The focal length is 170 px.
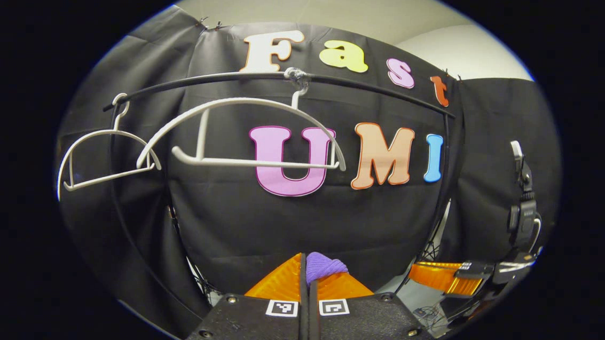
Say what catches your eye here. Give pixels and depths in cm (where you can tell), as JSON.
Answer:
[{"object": "smaller hanger", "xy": [99, 160]}, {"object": "purple garment", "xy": [322, 265], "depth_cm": 10.7}, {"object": "black rail", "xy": [371, 88], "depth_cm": 28.1}]

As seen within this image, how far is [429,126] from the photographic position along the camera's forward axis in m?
0.674

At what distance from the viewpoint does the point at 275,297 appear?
6.9cm

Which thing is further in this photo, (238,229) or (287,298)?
(238,229)

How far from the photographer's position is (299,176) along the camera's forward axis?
1.973ft

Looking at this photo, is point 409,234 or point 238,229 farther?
point 409,234

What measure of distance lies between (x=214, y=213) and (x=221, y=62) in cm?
71.0

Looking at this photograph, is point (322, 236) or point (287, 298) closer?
point (287, 298)

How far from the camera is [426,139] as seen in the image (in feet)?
2.202

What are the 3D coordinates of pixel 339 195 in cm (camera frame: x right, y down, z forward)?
(14.1, 10.7, 62.6)

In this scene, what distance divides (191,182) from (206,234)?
0.773 feet

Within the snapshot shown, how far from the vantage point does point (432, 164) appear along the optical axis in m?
0.659

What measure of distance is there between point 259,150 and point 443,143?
0.895 meters

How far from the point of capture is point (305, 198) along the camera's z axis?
1.992ft

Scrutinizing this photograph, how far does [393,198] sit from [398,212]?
0.268ft

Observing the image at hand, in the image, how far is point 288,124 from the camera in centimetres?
59.0

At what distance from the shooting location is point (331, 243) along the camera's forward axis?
2.078 feet

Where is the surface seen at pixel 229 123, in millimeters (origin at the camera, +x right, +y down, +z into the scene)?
(-265, -195, 558)
